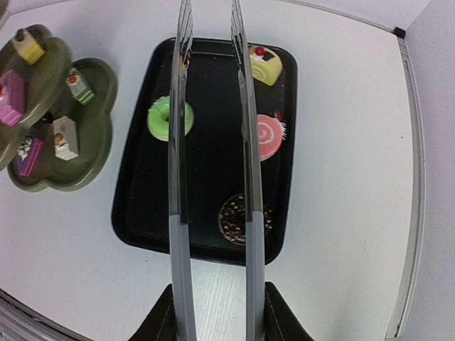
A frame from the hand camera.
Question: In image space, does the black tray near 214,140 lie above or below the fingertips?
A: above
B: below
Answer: A: above

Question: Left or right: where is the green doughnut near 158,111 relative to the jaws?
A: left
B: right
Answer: A: left

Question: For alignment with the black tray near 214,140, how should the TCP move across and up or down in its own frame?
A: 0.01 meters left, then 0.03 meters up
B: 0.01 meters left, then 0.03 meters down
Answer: B: 0.01 meters left, then 0.03 meters down

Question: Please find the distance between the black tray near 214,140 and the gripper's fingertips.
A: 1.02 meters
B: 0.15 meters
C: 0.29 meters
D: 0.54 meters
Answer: C: 0.29 meters

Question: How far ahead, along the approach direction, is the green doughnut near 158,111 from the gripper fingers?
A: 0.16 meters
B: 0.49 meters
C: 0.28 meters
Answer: C: 0.28 meters

